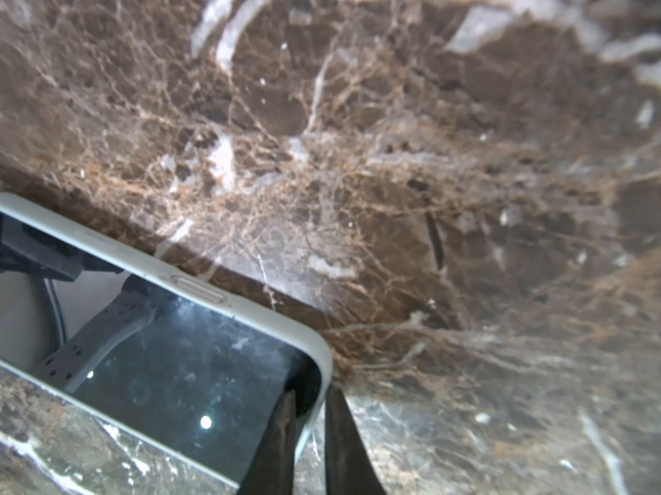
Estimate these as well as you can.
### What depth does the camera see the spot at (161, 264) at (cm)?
About 9.7 cm.

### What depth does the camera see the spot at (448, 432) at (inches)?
About 3.9 in.

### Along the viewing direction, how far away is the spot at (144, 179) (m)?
About 0.091 m.

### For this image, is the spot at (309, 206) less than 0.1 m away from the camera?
Yes.

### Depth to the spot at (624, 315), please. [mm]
About 80 mm.

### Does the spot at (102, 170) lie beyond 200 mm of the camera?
No.

